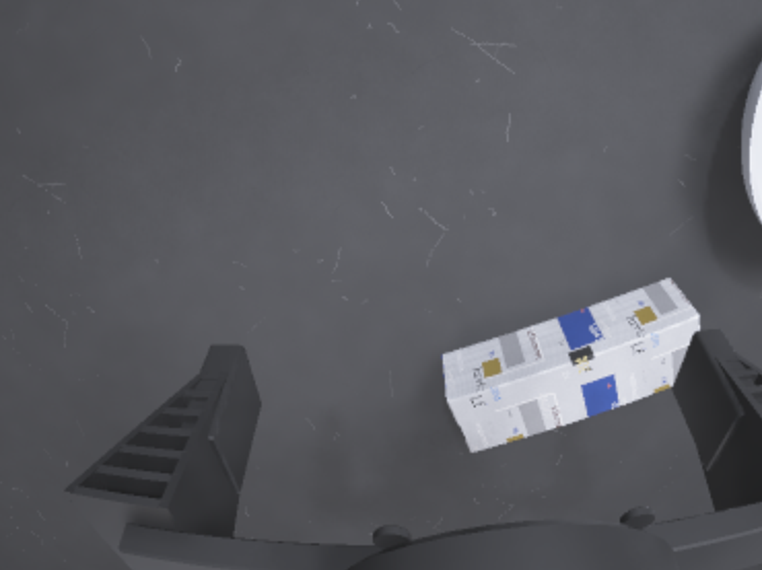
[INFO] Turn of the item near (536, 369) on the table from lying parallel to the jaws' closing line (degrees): 19
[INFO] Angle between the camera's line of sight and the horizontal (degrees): 59
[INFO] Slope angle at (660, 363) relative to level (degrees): 0
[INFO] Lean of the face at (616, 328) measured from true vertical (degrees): 0
